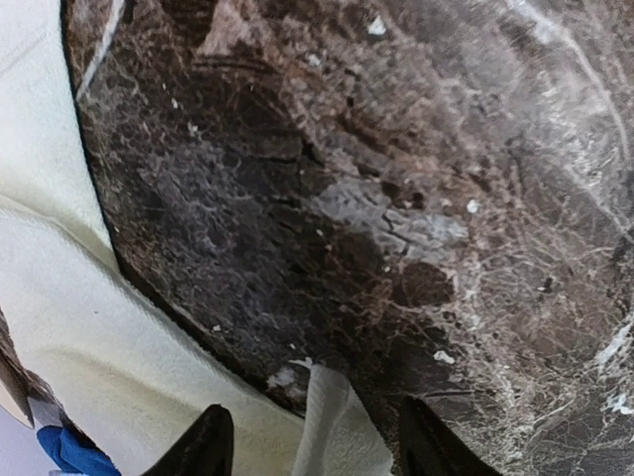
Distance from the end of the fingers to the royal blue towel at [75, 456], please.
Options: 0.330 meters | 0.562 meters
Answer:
0.330 meters
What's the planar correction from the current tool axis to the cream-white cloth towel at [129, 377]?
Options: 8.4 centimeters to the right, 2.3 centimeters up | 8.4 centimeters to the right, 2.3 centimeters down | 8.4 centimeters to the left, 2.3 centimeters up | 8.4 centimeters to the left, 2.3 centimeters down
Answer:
8.4 centimeters to the left, 2.3 centimeters down
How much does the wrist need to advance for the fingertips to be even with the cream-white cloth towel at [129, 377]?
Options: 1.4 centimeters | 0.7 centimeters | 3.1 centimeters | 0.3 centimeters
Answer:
3.1 centimeters
